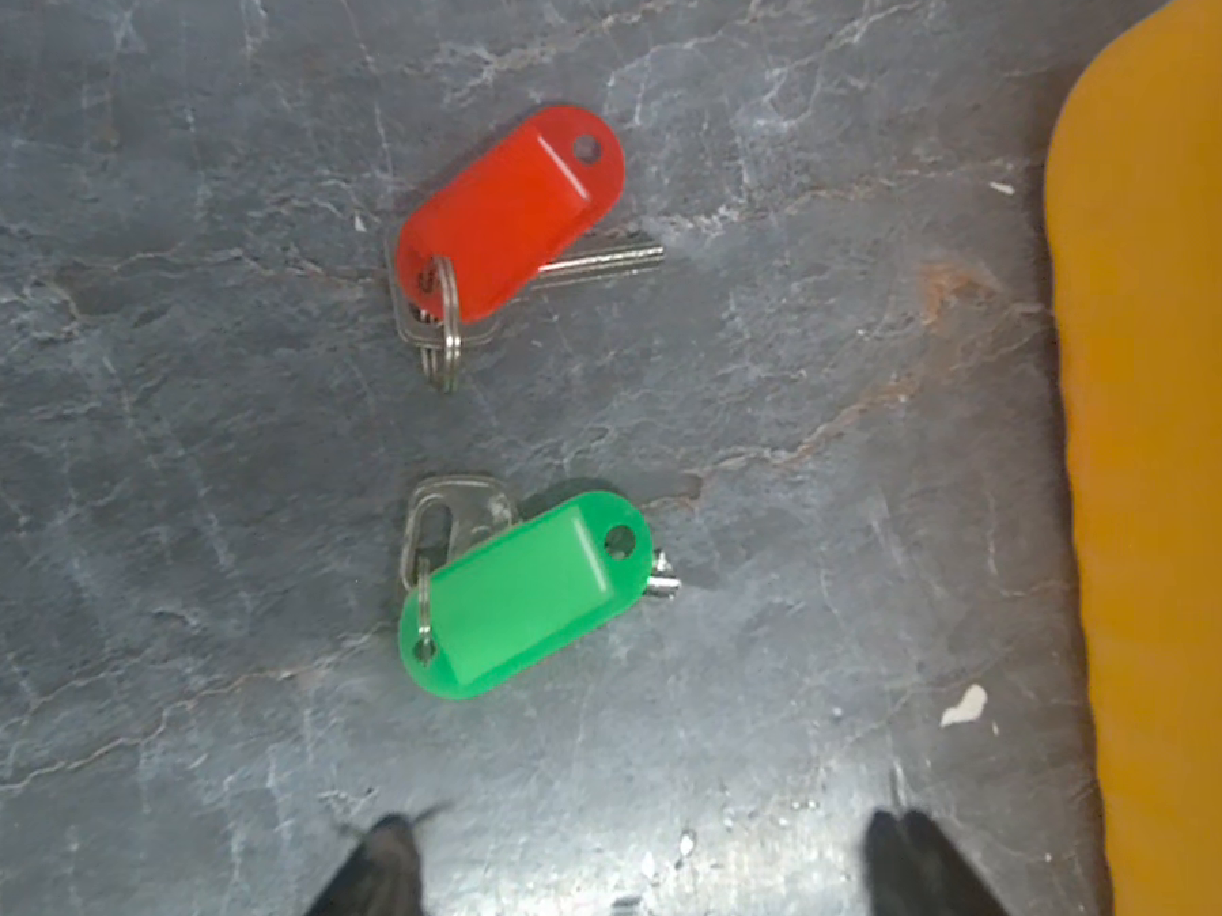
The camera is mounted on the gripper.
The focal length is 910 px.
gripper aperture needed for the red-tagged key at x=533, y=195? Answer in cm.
About 2.2 cm
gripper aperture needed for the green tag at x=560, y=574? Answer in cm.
About 2.2 cm
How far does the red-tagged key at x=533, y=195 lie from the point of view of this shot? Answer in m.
About 0.172 m
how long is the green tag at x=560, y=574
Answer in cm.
About 4.9 cm
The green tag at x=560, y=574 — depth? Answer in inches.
About 6.6 in
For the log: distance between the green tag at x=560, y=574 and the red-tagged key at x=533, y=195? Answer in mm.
About 66 mm
